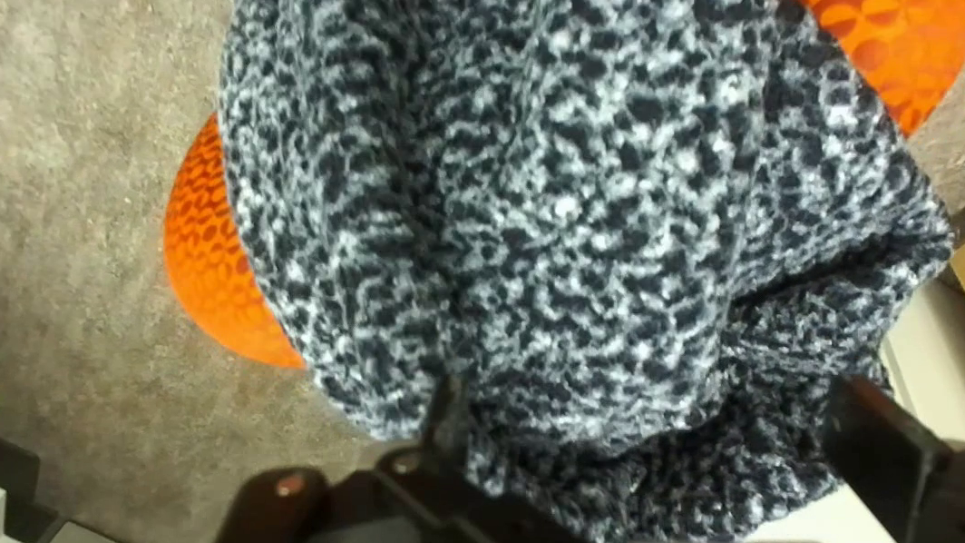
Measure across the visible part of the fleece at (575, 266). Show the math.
True size ~ 32.1 cm
Opposite edges: (252, 266), (948, 266)
Size in the image = 948 - 252 = 696 px
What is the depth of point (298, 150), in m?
0.280
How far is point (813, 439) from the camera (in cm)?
30.4
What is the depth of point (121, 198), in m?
1.646
